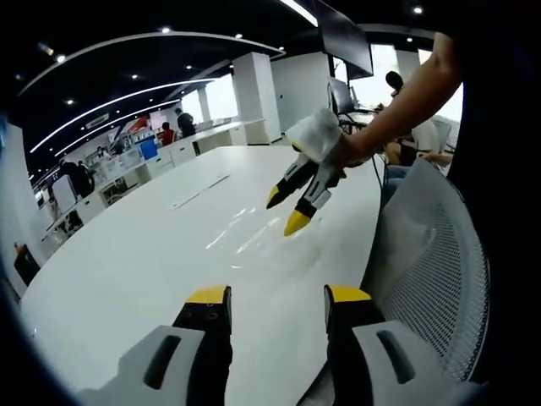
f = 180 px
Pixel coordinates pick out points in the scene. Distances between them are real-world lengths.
> Please estimate how far the point at column 158, row 277 lies from the point at column 241, row 125. Tell me briefly.
About 3.213 m, straight-line.
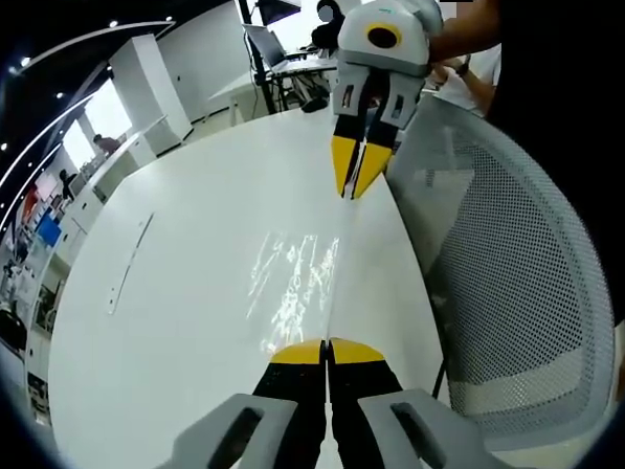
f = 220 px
> Please estimate how far the point at column 396, row 249 lies from the point at column 315, row 231. Tell me briefly.
About 0.119 m, straight-line.
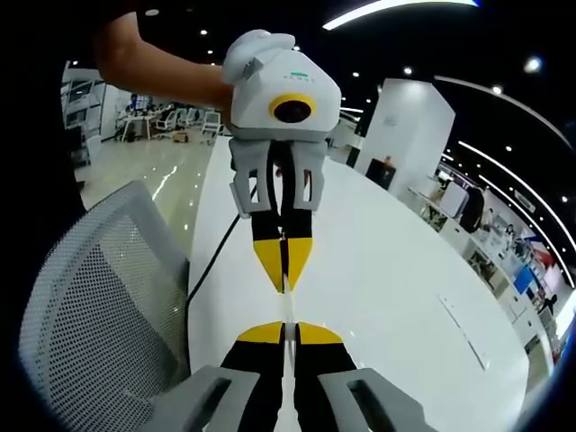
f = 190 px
> Please estimate how far the point at column 446, row 173 lies from the point at column 430, row 182. Tell me briefly.
About 3.700 m, straight-line.
